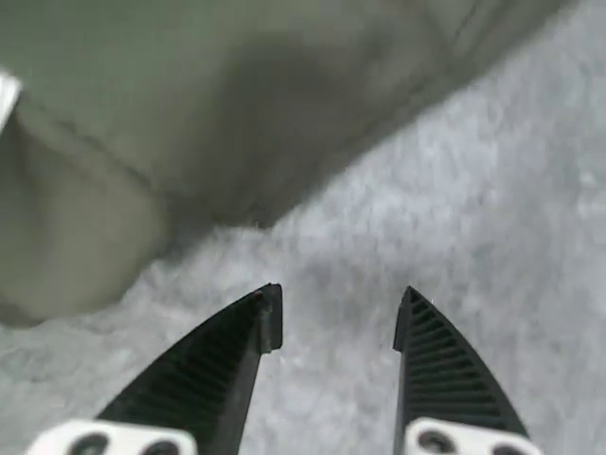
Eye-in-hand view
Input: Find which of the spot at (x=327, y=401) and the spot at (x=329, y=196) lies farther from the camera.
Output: the spot at (x=327, y=401)
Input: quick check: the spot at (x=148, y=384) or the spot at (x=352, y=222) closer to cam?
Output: the spot at (x=148, y=384)
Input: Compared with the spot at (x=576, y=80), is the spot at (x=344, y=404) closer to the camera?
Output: no
